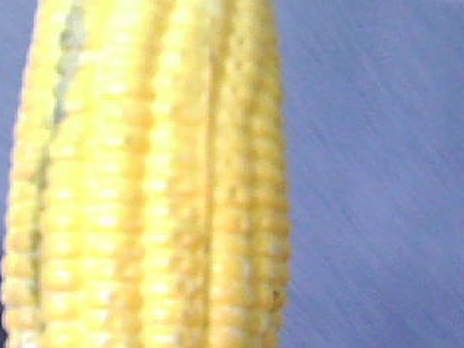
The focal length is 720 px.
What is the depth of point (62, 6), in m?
0.102
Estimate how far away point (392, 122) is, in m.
0.429
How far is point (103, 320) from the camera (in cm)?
9.0
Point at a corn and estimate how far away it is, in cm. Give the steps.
Location: (146, 259)
Endpoints: (5, 255), (287, 255)
Size in the image = 287 - 5 = 282 px
Actual size ≈ 3.9 cm
Depth = focal length · actual size / size in the image = 720 · 3.9 / 282 = 10.0 cm
